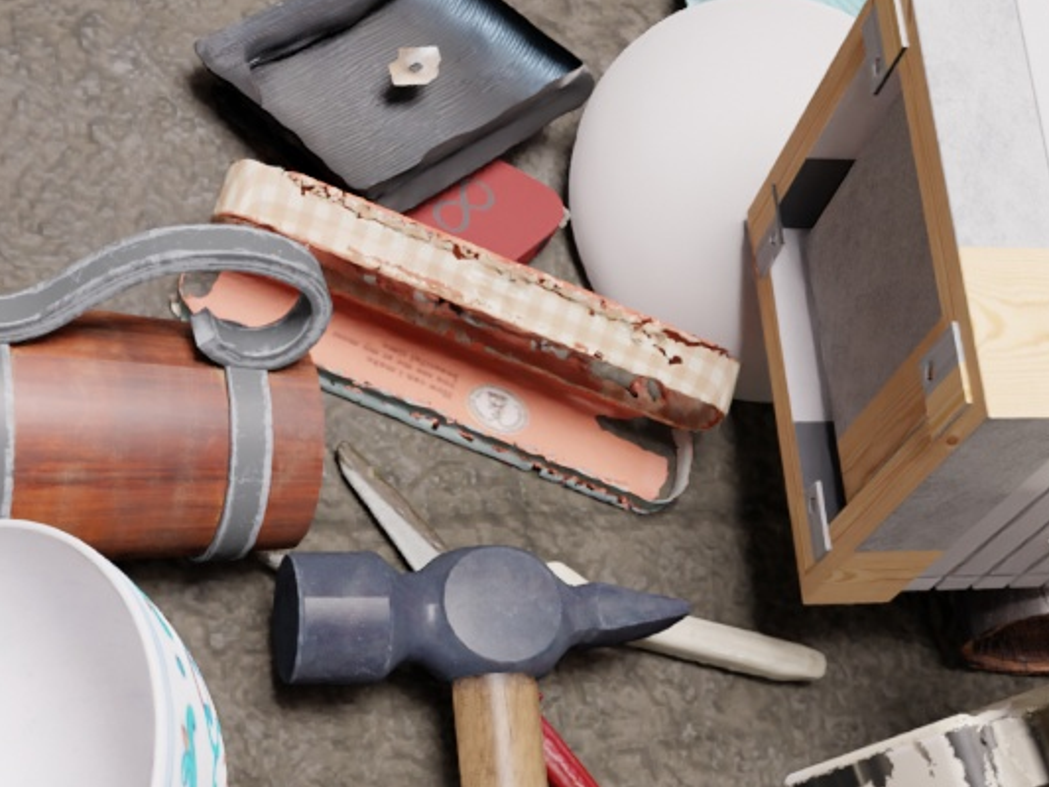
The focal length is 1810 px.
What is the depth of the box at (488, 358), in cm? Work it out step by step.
Edges: (215, 211), (719, 420)
Real span ≈ 18.1 cm
Span in pixels = sqrt((719 - 215)^2 + (420 - 211)^2) = 546 px
Depth = focal length * real span / span in pixels = 1810 * 18.1 / 546 = 60.0 cm
